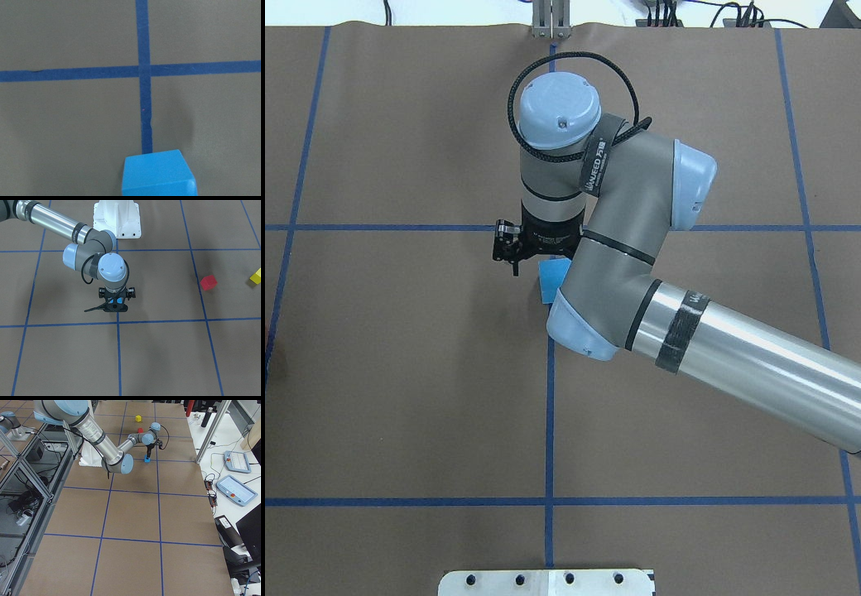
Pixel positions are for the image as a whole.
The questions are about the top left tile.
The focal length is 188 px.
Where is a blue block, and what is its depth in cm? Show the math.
Position in the image: (157, 174)
Endpoints: (123, 172), (191, 172)
Size in pixels = 191 - 123 = 68 px
Real size: about 5.0 cm
Distance = focal length * real size / size in pixels = 188 * 5.0 / 68 = 13.8 cm
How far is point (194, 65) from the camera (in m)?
0.162
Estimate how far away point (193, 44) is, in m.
0.159
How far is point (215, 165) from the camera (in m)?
0.173
